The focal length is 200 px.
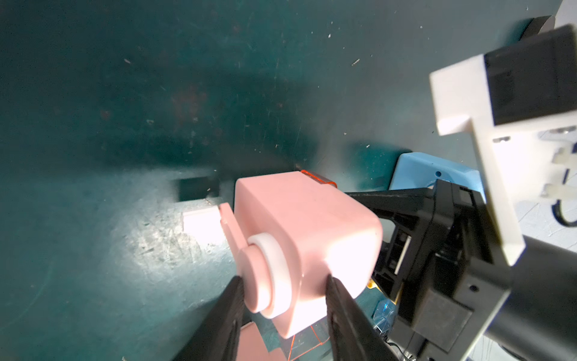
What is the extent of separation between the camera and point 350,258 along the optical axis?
96mm

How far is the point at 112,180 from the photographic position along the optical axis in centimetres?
9.8

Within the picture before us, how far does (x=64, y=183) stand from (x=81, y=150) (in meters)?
0.016

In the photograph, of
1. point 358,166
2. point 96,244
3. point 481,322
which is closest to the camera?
point 481,322

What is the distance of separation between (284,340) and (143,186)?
0.779 ft

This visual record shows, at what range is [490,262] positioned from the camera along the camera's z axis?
8.2cm

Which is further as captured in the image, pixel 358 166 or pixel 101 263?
pixel 358 166

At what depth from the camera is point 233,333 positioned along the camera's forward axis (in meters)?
0.080

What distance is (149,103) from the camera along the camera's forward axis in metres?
0.095

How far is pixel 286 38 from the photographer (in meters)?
0.120

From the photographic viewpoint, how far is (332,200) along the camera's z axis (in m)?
0.114

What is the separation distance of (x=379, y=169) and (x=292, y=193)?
0.503ft

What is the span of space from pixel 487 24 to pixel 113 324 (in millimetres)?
465

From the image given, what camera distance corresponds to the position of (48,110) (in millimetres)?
79

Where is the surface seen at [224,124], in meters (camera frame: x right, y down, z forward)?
(-0.036, -0.029, 0.118)

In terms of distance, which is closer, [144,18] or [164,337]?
[144,18]

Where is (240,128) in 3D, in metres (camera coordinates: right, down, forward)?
(-0.028, -0.028, 0.124)
